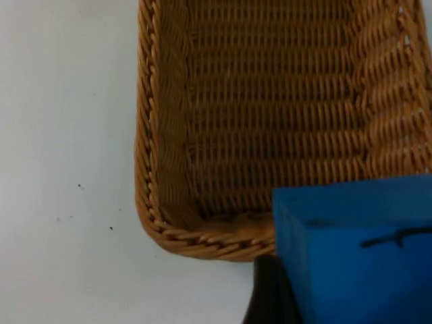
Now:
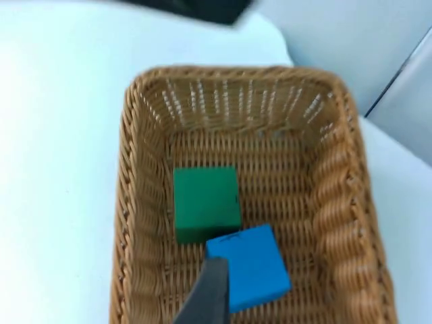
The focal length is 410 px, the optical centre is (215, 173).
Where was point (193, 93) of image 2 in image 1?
out of view
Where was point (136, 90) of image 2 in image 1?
out of view
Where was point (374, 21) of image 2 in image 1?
out of view
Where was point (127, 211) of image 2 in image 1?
[152, 12]
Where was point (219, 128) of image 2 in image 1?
out of view
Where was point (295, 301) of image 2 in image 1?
[327, 126]
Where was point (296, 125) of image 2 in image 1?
out of view
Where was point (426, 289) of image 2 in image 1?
out of view
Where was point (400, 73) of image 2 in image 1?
out of view
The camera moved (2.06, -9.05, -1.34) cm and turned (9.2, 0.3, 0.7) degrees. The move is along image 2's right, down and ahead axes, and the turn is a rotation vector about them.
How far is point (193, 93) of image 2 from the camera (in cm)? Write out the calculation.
Same point in image 1: out of view, so can't triangulate
Estimated depth ≈ 36.4 cm
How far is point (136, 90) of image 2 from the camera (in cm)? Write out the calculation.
Same point in image 1: out of view, so can't triangulate
Estimated depth ≈ 34.0 cm
